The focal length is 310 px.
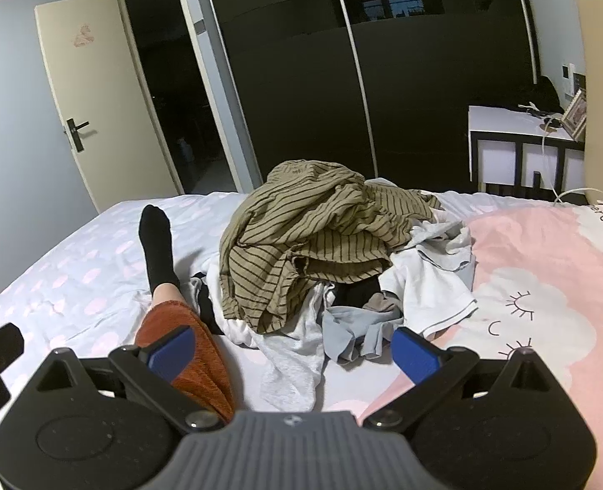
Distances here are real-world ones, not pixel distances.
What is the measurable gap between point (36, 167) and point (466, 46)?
2.733 meters

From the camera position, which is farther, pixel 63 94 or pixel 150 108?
pixel 150 108

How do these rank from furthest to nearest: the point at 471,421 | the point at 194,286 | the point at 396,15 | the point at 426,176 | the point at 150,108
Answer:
1. the point at 150,108
2. the point at 426,176
3. the point at 396,15
4. the point at 194,286
5. the point at 471,421

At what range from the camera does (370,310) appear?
15.54 inches

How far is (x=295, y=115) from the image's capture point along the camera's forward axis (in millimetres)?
1847

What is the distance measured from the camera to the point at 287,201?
440 mm

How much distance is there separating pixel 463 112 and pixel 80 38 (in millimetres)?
2752

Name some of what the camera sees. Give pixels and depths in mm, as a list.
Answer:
- white side table (520, 141): 650 mm
- black sock (157, 241): 638 mm
- olive striped garment (316, 237): 431 mm
- pink cloud-print blanket (549, 291): 307 mm

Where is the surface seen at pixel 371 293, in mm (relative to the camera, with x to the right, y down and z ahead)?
(96, 65, 416)

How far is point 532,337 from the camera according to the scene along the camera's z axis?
257 mm

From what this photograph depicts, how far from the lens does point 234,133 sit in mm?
2082

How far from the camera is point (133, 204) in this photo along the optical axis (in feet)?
4.265

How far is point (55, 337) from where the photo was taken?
55.1 centimetres

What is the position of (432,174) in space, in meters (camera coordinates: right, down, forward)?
(0.743, -0.403, 1.632)

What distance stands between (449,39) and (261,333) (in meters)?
1.575

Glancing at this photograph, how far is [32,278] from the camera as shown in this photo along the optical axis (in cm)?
91.0

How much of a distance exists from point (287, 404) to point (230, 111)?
6.710 ft
